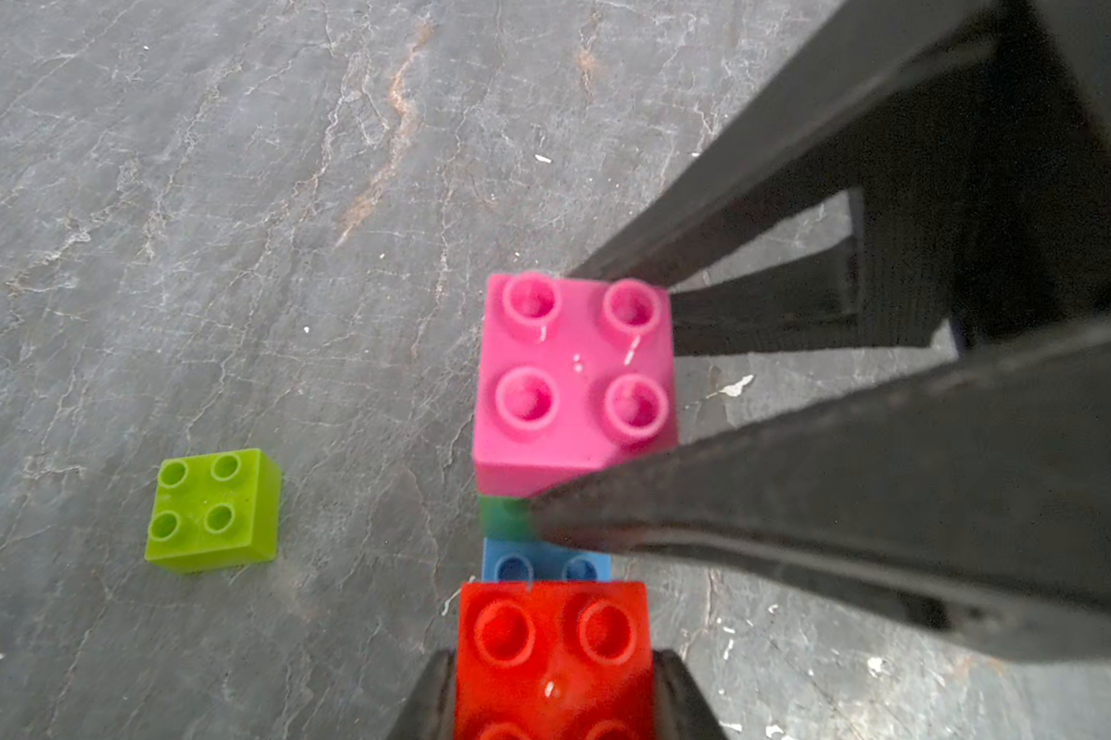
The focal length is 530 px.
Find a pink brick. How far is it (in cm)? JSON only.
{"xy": [574, 371], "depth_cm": 8.5}
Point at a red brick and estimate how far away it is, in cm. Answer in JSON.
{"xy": [552, 708], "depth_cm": 8.2}
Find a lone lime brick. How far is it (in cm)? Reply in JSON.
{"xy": [210, 511], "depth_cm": 16.7}
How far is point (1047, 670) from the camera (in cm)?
17.9
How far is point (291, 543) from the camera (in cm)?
18.6
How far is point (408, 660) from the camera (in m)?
0.17
